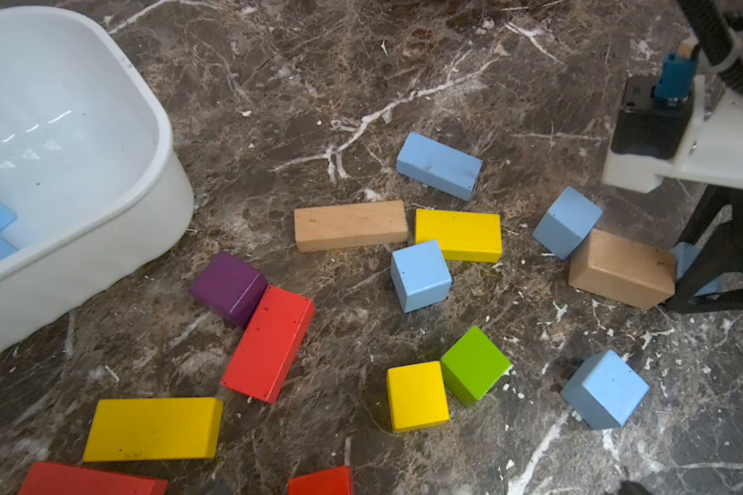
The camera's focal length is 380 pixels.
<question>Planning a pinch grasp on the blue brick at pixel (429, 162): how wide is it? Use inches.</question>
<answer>~1.2 in.</answer>
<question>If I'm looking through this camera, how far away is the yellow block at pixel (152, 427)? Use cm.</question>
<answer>~20.0 cm.</answer>
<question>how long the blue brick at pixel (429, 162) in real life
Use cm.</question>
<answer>~6.0 cm.</answer>
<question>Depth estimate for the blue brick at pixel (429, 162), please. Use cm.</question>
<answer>~28.5 cm.</answer>
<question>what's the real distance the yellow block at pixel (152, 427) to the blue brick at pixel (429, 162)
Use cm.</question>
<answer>~23.0 cm.</answer>
